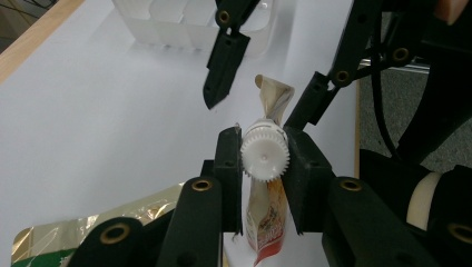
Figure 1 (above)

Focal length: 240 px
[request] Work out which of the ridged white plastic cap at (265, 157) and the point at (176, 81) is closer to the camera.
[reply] the ridged white plastic cap at (265, 157)
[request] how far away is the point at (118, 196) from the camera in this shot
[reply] about 0.257 m
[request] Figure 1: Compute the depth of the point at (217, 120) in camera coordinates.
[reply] about 0.298 m
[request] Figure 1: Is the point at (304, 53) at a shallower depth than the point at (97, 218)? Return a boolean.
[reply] false
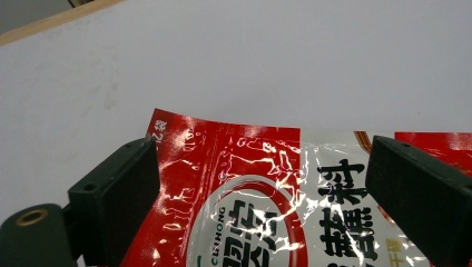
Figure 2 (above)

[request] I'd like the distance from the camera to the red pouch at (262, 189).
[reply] about 0.148 m
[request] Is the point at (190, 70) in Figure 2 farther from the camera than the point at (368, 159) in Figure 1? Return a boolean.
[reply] false
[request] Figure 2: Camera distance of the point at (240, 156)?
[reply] about 0.160 m
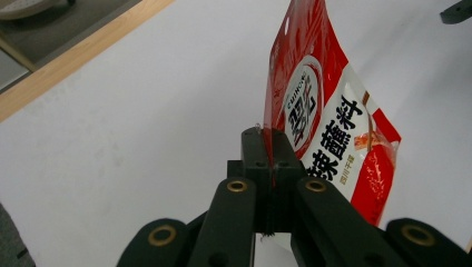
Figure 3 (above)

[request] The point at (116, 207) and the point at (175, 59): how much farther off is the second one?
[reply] about 0.096 m
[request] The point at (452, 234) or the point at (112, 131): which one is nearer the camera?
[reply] the point at (452, 234)
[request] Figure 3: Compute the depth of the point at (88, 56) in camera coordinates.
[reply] about 0.408 m
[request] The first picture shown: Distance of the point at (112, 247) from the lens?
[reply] about 0.054 m
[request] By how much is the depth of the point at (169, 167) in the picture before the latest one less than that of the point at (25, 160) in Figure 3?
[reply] 0.147 m
